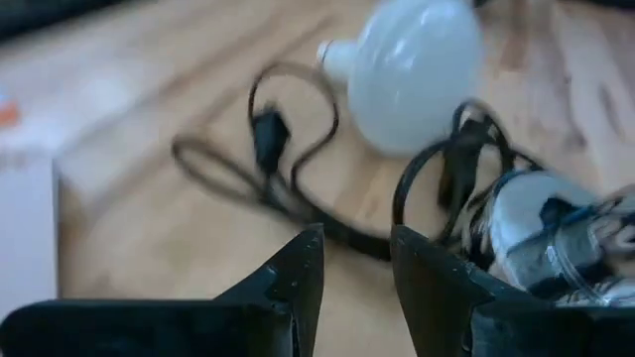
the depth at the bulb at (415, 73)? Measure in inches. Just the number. 7
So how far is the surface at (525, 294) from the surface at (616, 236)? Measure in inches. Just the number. 3
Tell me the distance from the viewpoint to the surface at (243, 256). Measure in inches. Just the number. 6
